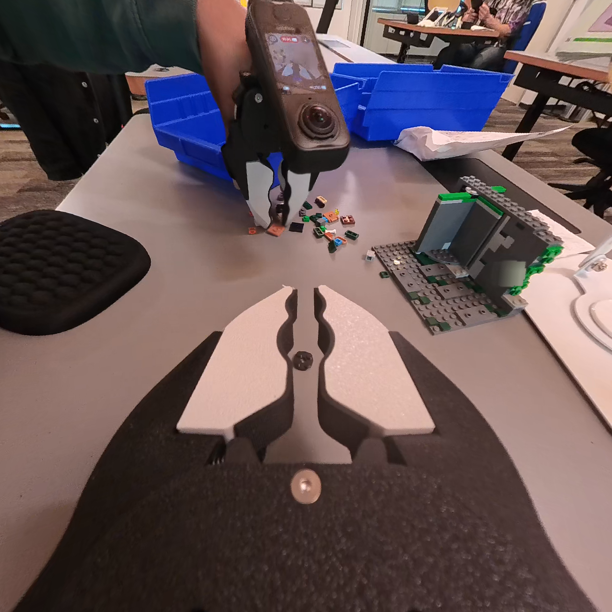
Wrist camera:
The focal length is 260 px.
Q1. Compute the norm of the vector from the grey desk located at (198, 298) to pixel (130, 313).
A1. The distance is about 2.3 inches.

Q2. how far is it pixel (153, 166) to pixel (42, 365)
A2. Best guess: 13.9 inches.

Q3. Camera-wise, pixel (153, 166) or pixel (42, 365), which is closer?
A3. Pixel (42, 365) is closer to the camera.

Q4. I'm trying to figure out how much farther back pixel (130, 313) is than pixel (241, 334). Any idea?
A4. Pixel (130, 313) is 5.3 inches farther back.

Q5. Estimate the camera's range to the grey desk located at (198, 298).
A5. It's roughly 9.6 inches from the lens.

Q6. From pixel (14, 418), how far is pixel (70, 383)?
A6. 1.3 inches or so.

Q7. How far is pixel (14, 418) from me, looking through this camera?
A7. Its depth is about 6.7 inches.

